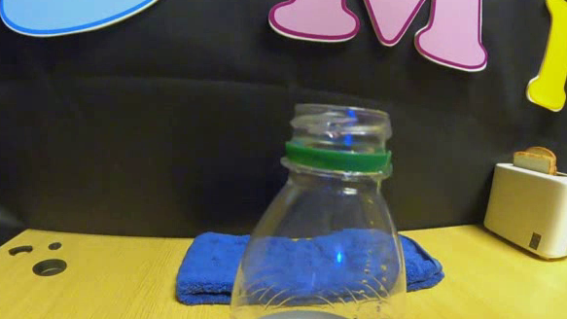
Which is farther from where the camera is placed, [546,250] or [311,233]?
[546,250]

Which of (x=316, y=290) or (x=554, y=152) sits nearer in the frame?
(x=316, y=290)

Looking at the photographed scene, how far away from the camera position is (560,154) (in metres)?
0.527

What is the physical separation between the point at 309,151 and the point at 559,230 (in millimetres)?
531

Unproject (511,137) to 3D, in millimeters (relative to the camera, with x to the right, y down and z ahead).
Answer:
(427, -59, 482)

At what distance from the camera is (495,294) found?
11.58 inches

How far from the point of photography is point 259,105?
376mm

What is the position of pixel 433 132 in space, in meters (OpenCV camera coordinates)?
(0.228, -0.051, 0.444)

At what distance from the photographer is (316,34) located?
0.349 metres

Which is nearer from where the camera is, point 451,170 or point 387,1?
point 387,1

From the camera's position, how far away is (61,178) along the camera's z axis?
356 millimetres

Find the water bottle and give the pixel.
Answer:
[315,298]

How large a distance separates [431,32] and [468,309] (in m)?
0.405

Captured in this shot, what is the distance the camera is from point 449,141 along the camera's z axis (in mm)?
457

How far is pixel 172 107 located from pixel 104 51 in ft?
0.399

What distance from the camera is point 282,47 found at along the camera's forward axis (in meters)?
0.352

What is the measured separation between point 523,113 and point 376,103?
1.095ft

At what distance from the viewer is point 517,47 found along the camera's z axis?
40.5 centimetres
